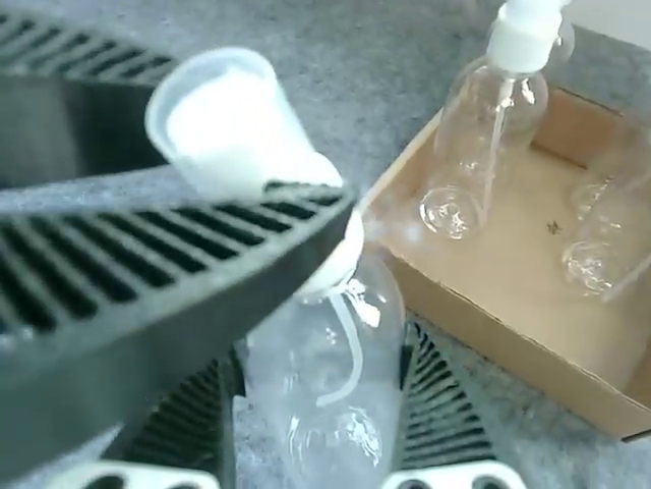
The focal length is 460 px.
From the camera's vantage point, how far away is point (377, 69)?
0.368m

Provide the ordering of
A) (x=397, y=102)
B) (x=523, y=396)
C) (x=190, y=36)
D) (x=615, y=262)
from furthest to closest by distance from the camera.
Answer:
(x=190, y=36), (x=397, y=102), (x=615, y=262), (x=523, y=396)

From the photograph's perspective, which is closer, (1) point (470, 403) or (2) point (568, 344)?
(1) point (470, 403)

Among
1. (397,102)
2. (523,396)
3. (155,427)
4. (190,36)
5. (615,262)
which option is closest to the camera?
(155,427)

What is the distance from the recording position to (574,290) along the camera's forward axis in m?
0.251

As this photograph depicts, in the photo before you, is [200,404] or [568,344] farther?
[568,344]

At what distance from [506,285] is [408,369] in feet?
0.515

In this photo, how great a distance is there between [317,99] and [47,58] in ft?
0.855

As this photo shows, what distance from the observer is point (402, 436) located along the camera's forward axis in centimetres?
8.6

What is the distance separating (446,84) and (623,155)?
0.141 metres

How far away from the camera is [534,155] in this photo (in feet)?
1.016

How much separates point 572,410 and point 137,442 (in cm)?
19.7

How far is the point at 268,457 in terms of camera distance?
7.78 inches

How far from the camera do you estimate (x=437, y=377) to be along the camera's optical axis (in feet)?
0.337

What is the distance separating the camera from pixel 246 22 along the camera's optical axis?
15.90 inches

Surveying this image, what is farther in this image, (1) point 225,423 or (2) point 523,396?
(2) point 523,396

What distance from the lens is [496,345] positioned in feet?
0.692

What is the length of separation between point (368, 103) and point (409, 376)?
27.3 cm

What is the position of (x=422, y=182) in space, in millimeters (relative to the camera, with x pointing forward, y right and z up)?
(289, 53, 39)

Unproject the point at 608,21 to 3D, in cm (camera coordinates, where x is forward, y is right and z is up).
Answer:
(35.9, 21.3, 17.5)

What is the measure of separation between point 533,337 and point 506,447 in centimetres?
16.8

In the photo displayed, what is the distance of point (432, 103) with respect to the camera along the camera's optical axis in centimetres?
34.5

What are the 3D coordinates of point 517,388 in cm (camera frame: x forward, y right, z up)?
(21.7, 8.5, -6.8)
